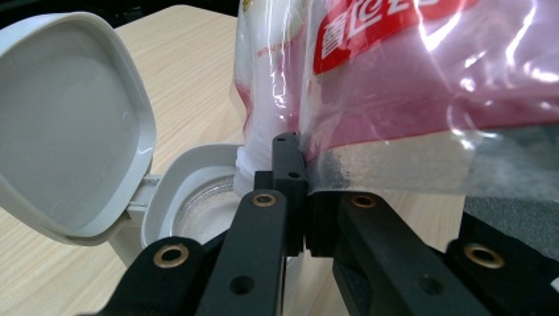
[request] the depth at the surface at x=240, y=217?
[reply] Its depth is about 70 mm.
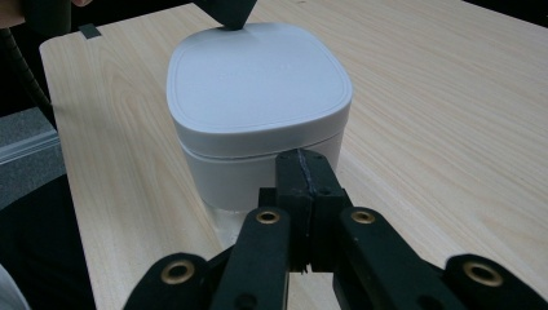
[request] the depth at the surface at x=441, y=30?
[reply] Its depth is about 390 mm.
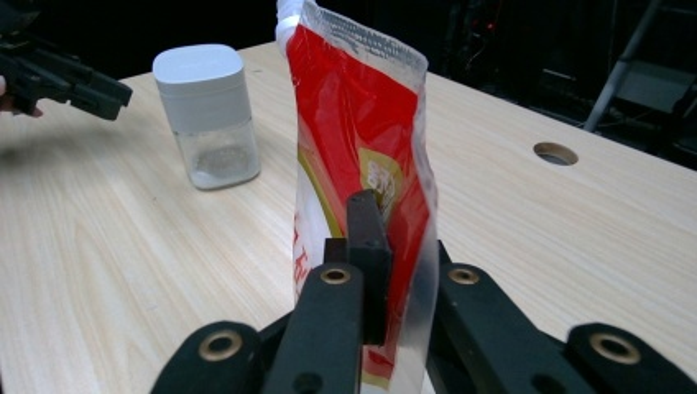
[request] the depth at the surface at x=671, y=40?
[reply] Its depth is about 1259 mm.
